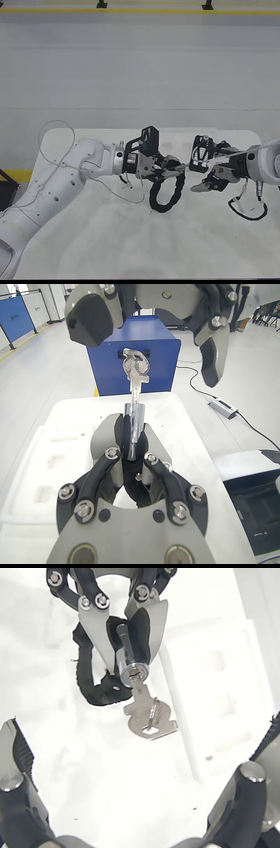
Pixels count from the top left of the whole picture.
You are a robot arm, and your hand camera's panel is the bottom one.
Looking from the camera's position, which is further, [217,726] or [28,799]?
[217,726]

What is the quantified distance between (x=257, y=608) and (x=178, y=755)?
44.00 inches

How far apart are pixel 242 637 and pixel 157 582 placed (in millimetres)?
368

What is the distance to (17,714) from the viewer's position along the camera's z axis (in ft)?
1.331

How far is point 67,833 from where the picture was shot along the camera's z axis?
0.434 metres

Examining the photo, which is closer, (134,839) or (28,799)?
(28,799)

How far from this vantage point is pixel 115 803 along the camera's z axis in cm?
45.4

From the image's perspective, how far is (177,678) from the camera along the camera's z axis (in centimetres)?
43.1

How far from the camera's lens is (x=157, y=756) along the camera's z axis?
1.539ft

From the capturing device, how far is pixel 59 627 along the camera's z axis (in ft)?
1.362

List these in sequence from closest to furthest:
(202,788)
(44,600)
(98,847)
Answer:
1. (44,600)
2. (98,847)
3. (202,788)

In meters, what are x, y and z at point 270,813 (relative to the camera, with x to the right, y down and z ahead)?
(0.043, 0.035, 0.072)

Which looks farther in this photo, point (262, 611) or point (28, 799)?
point (262, 611)

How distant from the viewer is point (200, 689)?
0.447 meters

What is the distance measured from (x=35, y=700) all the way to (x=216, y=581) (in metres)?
0.456

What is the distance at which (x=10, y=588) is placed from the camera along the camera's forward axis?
39.2 centimetres

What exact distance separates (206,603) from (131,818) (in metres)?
0.487

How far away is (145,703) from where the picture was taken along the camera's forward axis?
14.1cm

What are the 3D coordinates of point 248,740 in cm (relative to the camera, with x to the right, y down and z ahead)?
(23.4, 7.1, 47.9)

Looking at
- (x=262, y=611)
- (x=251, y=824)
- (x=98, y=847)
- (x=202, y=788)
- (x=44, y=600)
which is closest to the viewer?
(x=251, y=824)

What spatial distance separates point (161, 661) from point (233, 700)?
0.171 metres

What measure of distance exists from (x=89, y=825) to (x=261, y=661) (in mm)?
496

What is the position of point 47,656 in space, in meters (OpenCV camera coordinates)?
(-0.175, -0.096, 0.413)
